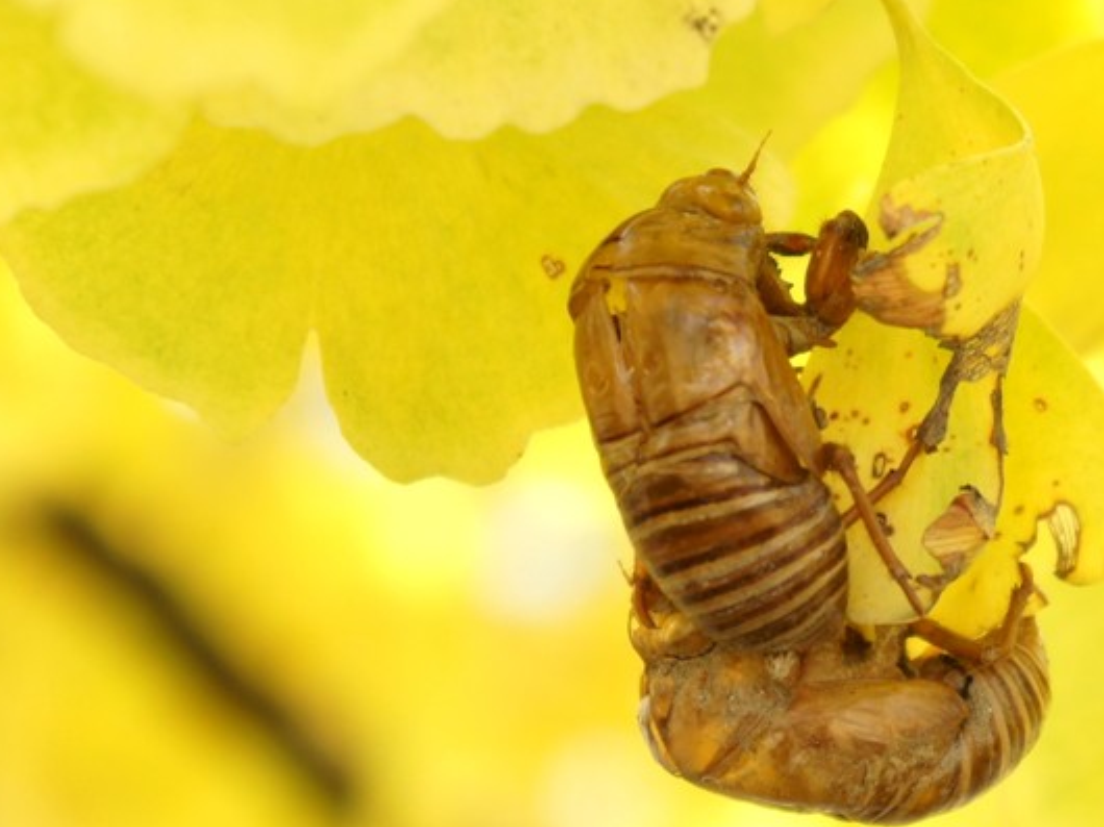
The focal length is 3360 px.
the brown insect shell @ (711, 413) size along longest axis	3 cm
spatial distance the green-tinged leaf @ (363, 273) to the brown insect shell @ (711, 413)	3 cm
